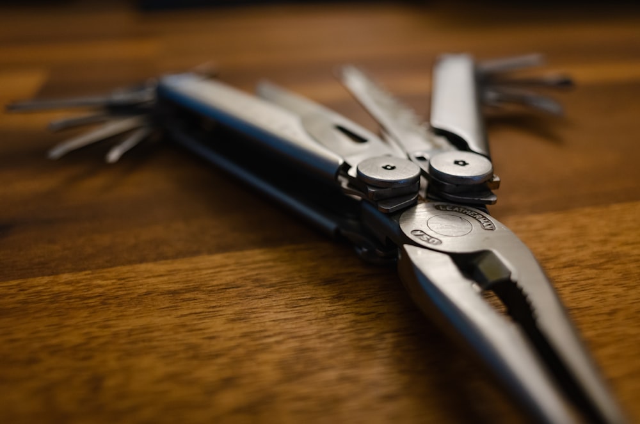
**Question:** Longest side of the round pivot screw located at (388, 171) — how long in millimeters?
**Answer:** 12mm.

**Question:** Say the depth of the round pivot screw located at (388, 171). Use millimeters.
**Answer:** 161mm.

